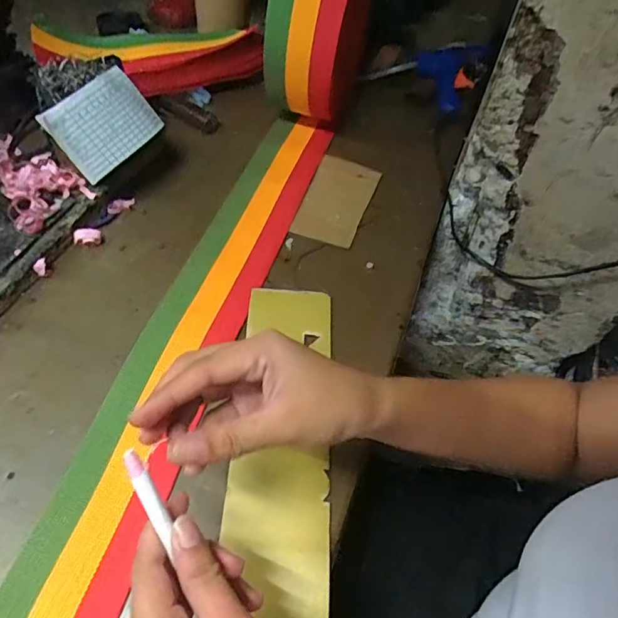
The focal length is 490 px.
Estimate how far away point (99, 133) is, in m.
0.46
